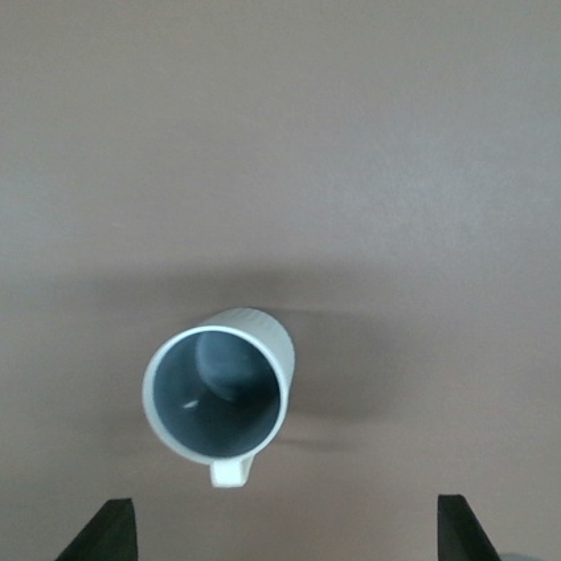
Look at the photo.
Determine the left-right offset of the cup from the fingertips. In inches, please.
left 2.6
Along the viewing direction, how far away is the cup? In inches, please. Number only.
15.4
